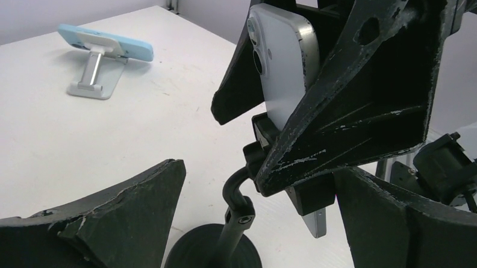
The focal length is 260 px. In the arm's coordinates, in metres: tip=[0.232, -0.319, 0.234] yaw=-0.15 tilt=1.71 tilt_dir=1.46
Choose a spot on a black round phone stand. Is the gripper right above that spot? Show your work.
Black round phone stand: at (192, 250)
Where the gripper would land: (256, 165)
Error right in the image: about -0.022 m
Error up in the image: about 0.032 m (as if seen from straight overhead; perspective puts the point's pixel below the landing spot)
Image right, in the arm's axes = (cos(yaw), sin(yaw)) = (cos(-0.15), sin(-0.15)) = (0.989, -0.149)
Image up, in the arm's axes = (-sin(yaw), cos(yaw)) = (0.149, 0.989)
Move = error right * image right + error up * image up = -0.022 * (0.989, -0.149) + 0.032 * (0.149, 0.989) = (-0.017, 0.035) m
New position = tip + move = (0.232, -0.319) + (-0.017, 0.035) = (0.215, -0.284) m
Distance to move = sqrt((-0.017)^2 + 0.035^2) = 0.039 m
Lined up (within 0.02 m)? 0.039 >= 0.02, so no
